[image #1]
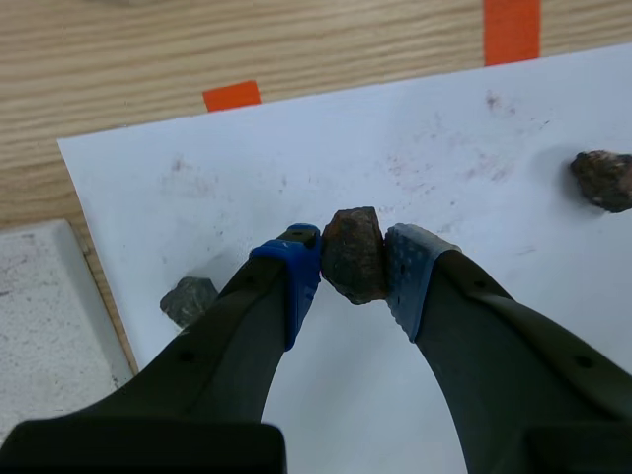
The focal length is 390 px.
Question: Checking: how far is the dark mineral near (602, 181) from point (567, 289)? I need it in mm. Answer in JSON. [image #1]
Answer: {"value_mm": 55}

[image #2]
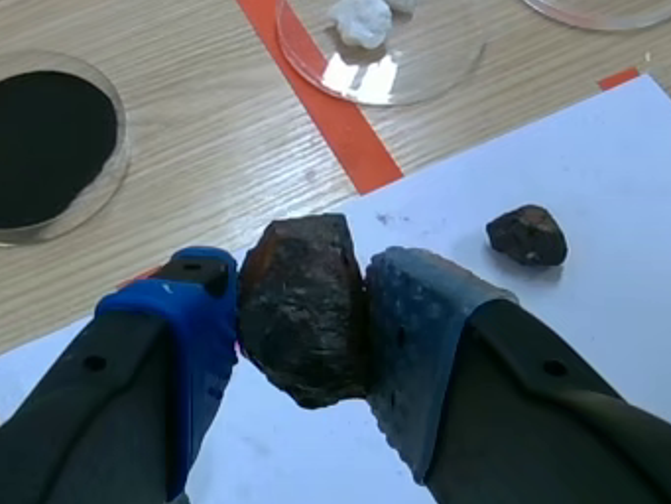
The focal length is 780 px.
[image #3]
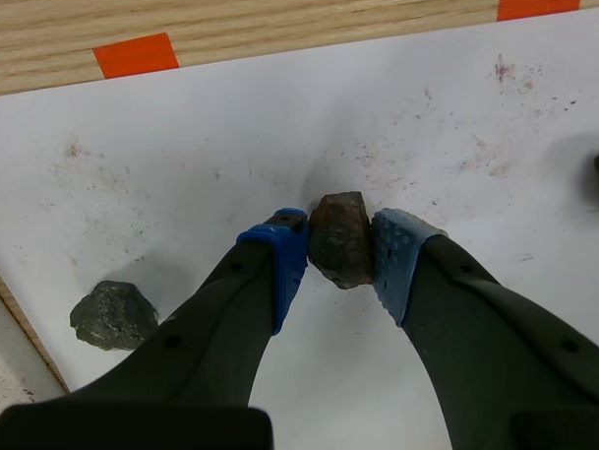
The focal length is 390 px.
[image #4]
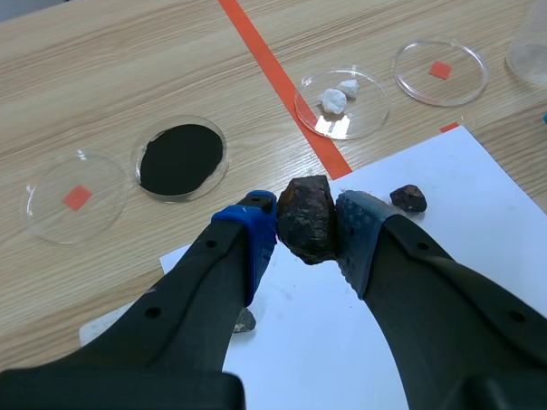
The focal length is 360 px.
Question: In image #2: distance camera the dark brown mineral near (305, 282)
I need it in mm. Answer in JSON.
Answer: {"value_mm": 133}

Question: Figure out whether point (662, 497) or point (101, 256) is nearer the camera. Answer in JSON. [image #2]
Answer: {"value": "point (662, 497)"}

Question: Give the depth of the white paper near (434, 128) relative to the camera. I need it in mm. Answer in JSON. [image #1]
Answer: {"value_mm": 148}

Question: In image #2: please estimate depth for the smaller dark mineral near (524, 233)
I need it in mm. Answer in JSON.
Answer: {"value_mm": 287}

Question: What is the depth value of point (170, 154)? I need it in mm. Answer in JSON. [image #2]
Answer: {"value_mm": 315}

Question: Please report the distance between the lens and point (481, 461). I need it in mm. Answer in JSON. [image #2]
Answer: {"value_mm": 110}

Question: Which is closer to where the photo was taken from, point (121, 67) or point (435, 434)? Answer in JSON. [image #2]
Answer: {"value": "point (435, 434)"}

